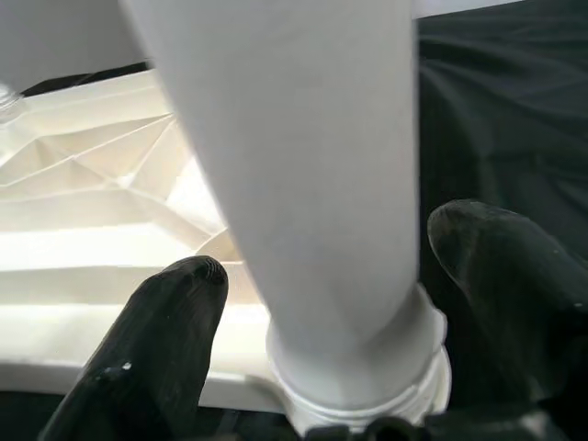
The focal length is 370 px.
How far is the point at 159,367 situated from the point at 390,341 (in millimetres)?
56

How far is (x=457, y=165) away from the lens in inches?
9.43

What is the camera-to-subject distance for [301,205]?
63mm

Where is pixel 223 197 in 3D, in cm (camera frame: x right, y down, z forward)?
(-1.3, -0.3, 6.8)

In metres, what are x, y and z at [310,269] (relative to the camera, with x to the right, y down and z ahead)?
(0.003, 0.010, 0.073)

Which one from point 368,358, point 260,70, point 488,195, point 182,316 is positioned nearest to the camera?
point 260,70

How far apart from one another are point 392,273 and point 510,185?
18.5 centimetres

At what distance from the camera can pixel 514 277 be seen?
67 millimetres

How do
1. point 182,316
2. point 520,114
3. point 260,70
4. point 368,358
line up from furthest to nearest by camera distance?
point 520,114 → point 368,358 → point 182,316 → point 260,70

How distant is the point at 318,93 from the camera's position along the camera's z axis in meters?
0.052

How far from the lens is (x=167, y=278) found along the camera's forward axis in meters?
0.079

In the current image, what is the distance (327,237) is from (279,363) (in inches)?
2.10

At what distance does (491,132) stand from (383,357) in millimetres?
235

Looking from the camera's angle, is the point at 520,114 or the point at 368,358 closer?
the point at 368,358

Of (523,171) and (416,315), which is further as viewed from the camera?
(523,171)

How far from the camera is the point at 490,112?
0.300 metres

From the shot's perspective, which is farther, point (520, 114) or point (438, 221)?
point (520, 114)

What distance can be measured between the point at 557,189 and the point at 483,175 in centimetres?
3.9

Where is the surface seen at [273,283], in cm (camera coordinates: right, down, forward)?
(-0.4, 1.4, 7.6)

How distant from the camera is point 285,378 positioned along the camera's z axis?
0.337 ft

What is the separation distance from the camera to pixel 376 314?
82 mm

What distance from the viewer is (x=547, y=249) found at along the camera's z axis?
69 millimetres

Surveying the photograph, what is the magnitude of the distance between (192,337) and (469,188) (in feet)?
0.638
